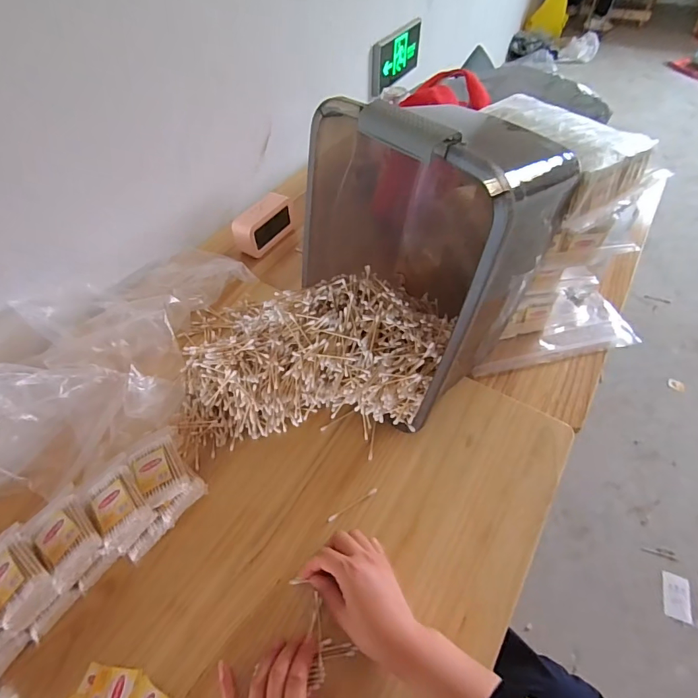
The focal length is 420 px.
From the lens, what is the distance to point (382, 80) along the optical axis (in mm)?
1442

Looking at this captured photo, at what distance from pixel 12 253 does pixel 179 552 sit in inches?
20.00

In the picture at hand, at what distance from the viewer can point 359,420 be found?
60.0cm

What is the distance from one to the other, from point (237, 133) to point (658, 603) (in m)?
1.367

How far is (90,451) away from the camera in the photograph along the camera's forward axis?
561mm

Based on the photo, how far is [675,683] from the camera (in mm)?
833

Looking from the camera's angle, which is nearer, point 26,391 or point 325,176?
point 325,176

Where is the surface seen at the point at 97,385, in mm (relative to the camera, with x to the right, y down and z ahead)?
(-365, 53, 596)

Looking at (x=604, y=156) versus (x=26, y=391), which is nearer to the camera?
(x=604, y=156)

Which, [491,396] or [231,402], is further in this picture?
[491,396]

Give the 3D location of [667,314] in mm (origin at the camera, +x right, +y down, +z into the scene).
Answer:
(1075, -117, 1462)

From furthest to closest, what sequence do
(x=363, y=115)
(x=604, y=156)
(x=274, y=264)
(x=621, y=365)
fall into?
1. (x=621, y=365)
2. (x=274, y=264)
3. (x=604, y=156)
4. (x=363, y=115)

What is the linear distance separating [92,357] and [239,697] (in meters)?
0.490

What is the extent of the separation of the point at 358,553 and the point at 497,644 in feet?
0.554

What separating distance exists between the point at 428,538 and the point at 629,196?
466 millimetres

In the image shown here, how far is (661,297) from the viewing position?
1.502 meters

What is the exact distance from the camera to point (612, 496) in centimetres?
105.2

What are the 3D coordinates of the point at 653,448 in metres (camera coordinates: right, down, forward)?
(0.801, 0.264, 1.142)

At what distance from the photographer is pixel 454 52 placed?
198.8 centimetres

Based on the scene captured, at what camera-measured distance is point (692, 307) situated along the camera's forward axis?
153.6 cm

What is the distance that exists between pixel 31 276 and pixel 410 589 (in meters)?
0.704

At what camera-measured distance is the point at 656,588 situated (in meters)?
0.941

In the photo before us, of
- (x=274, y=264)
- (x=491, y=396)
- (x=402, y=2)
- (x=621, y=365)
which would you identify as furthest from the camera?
(x=402, y=2)
